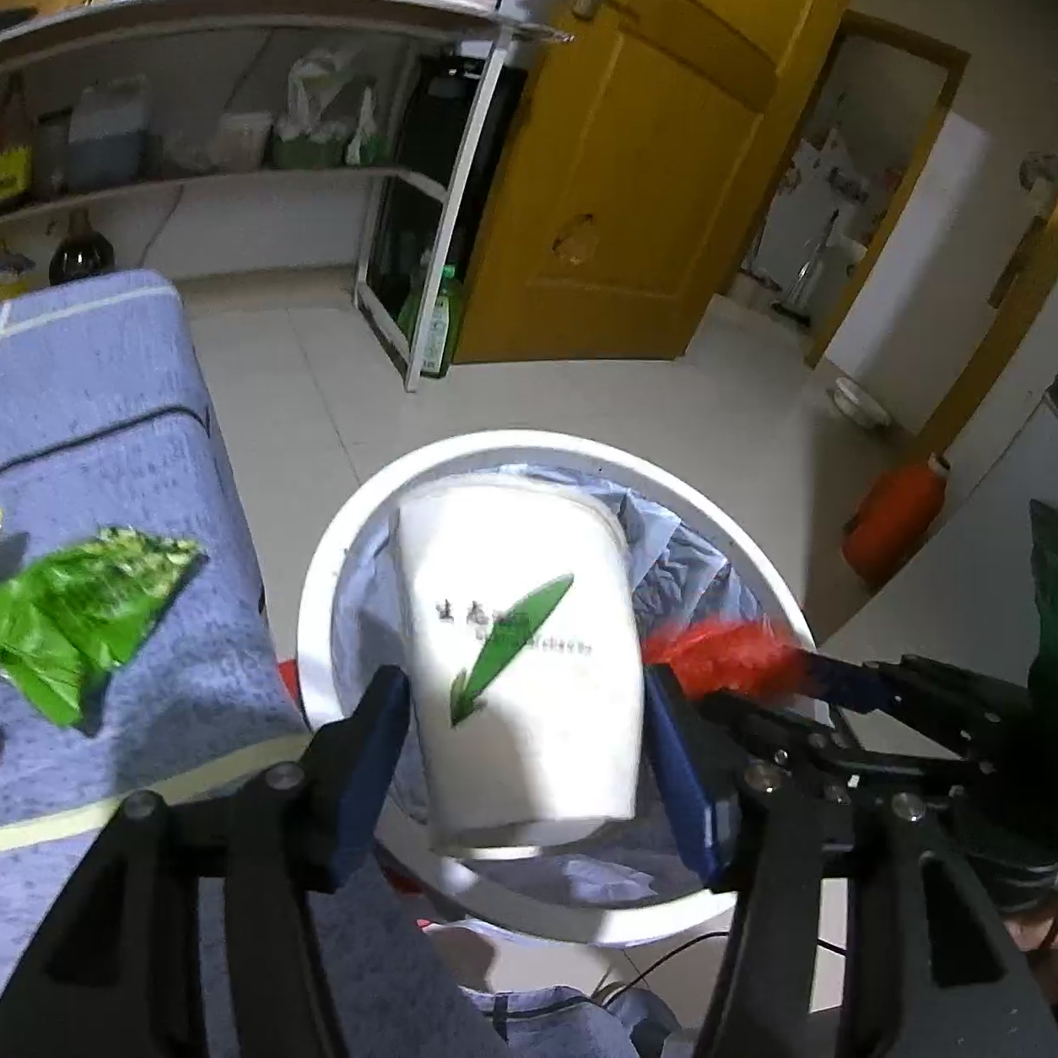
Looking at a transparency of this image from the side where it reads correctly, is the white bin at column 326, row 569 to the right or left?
Left.

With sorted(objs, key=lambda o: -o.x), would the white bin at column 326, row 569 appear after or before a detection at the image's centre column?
After.

